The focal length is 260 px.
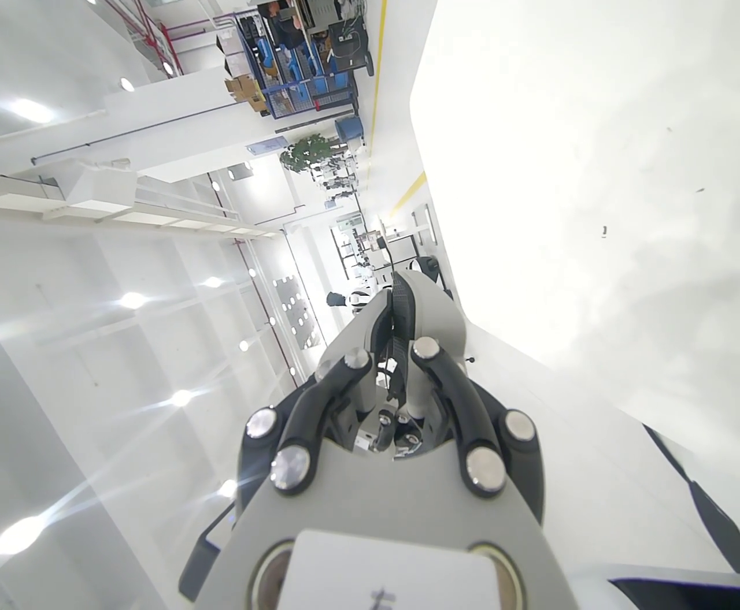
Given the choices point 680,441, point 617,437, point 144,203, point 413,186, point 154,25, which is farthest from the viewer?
point 154,25

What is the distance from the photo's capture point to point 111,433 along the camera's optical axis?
3.562 m

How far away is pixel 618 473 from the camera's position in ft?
4.232

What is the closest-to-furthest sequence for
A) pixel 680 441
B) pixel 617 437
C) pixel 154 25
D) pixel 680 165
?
pixel 680 165 → pixel 680 441 → pixel 617 437 → pixel 154 25

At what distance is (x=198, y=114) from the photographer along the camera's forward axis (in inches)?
168.37

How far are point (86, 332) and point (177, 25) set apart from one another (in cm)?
633.2

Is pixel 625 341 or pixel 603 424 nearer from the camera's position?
pixel 625 341

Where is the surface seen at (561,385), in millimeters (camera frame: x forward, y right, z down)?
(1532, 1006, 594)

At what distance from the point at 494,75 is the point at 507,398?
268.0cm

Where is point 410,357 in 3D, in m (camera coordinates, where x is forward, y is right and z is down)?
(0.090, 0.006, 0.025)

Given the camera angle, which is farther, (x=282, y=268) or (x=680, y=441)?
(x=282, y=268)

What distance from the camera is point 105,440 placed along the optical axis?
3.482m

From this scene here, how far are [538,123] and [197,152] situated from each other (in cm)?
570.1

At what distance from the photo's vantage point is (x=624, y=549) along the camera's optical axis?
1.403m

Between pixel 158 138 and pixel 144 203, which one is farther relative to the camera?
pixel 144 203

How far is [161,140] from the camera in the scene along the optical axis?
425.7 centimetres

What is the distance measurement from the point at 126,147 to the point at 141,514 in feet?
17.911

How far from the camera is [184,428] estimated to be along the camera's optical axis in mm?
4341

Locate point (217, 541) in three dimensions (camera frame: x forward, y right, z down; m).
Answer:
(0.137, -0.093, 0.137)

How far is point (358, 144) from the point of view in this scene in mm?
5134

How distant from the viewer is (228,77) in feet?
13.865

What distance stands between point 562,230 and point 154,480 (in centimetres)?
577.2

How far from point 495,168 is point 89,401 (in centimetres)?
554.7
